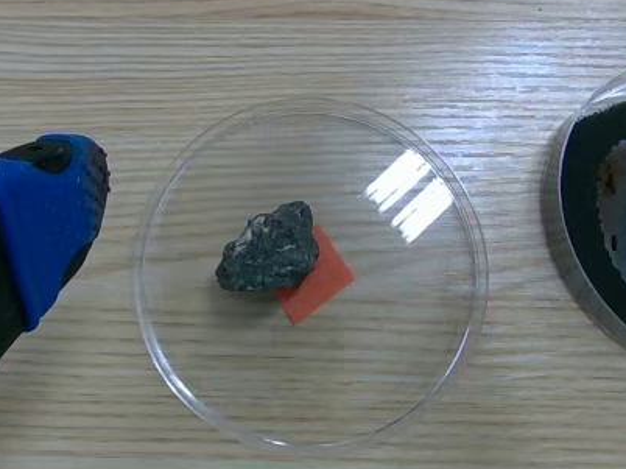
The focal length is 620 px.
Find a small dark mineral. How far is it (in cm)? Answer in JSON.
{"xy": [274, 251], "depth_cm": 15.3}
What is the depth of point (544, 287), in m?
0.170
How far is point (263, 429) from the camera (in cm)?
15.8
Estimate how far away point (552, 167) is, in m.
0.180
